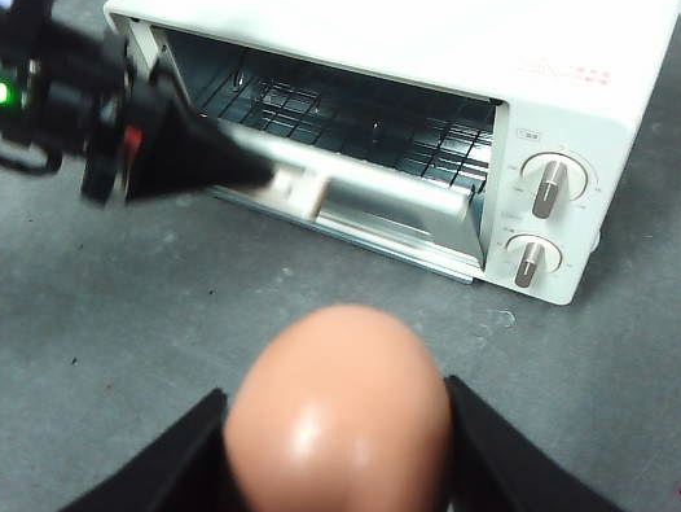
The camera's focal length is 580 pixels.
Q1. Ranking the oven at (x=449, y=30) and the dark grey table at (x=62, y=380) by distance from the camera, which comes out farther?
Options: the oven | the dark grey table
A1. the dark grey table

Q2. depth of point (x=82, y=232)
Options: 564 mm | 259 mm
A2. 564 mm

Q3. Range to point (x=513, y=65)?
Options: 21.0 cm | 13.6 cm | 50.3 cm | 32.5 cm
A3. 32.5 cm

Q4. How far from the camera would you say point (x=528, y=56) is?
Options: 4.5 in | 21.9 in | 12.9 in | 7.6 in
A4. 12.9 in

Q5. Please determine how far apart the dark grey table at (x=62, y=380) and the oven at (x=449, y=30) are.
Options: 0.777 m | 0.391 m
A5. 0.391 m

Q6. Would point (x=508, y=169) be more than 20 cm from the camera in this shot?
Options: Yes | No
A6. Yes

